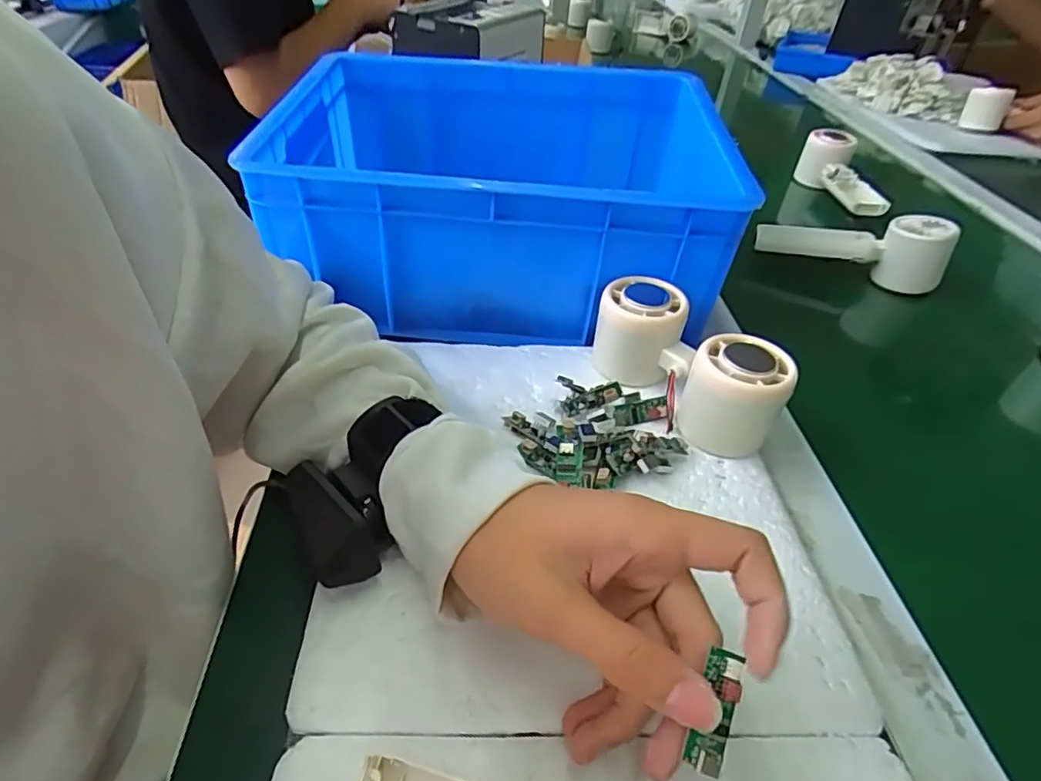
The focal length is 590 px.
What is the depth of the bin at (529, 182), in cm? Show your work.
Edges: (238, 175), (766, 199)
True size ~ 44.2 cm
Size in pixels = sqrt((766 - 238)**2 + (199 - 175)**2) = 529 px
Distance from the camera = focal length * true size / size in pixels = 590 * 44.2 / 529 = 49.3 cm
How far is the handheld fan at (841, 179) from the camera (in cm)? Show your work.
Edges: (800, 153), (890, 204)
True size ~ 12.2 cm
Size in pixels = sqrt((890 - 800)**2 + (204 - 153)**2) = 103 px
Distance from the camera = focal length * true size / size in pixels = 590 * 12.2 / 103 = 69.9 cm
